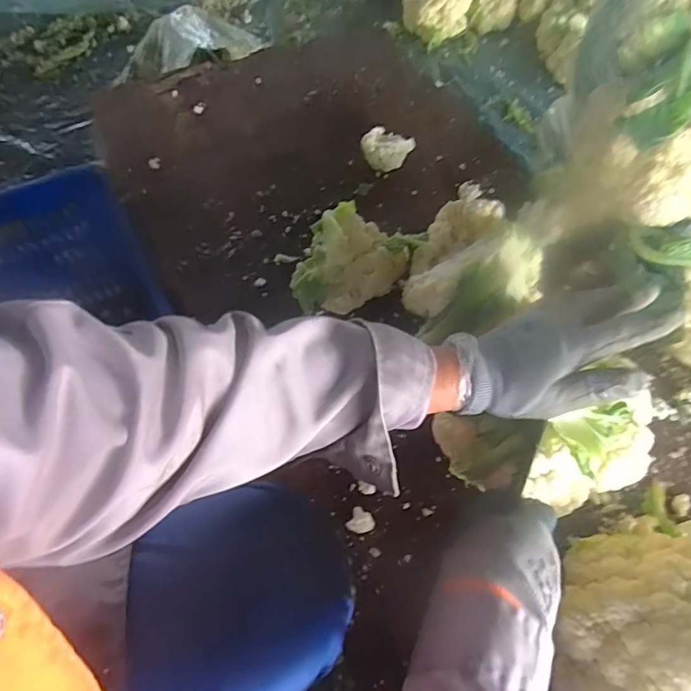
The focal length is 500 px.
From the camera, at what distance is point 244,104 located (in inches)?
29.04

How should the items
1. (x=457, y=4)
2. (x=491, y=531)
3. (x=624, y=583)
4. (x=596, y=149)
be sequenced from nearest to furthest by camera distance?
(x=491, y=531) < (x=624, y=583) < (x=596, y=149) < (x=457, y=4)

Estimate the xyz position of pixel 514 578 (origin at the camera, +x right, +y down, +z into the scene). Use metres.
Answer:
(0.104, 0.144, 0.310)

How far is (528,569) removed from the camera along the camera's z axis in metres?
0.324

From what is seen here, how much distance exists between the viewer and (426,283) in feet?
1.717

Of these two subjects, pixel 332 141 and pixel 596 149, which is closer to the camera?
pixel 596 149

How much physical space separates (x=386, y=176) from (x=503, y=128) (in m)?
0.593

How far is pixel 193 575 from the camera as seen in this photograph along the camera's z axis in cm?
36.7

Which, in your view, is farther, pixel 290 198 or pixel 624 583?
pixel 290 198

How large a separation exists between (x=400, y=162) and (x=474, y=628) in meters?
0.572

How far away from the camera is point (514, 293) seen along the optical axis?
19.97 inches

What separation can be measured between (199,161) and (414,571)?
1.935 feet

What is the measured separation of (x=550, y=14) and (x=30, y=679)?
4.709ft

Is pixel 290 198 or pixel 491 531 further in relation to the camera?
pixel 290 198

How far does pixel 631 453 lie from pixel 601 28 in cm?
39.8

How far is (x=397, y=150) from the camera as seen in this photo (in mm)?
674

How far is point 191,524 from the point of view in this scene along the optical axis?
0.389 meters

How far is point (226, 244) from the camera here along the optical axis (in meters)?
0.639

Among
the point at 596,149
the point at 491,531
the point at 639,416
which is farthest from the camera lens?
the point at 596,149

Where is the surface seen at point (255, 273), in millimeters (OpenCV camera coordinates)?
(-111, -89, 622)

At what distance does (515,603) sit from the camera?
0.968 ft

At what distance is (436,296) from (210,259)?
0.296 m

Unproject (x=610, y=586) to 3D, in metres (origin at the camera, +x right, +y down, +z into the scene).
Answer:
(0.207, 0.188, 0.392)
